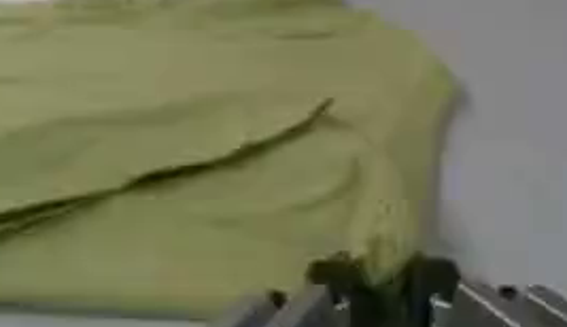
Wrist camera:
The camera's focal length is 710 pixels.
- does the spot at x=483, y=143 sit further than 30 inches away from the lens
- Nope
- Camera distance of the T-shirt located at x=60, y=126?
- Maybe 12.3 inches.
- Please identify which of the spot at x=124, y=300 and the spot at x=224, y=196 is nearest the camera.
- Looks like the spot at x=124, y=300.
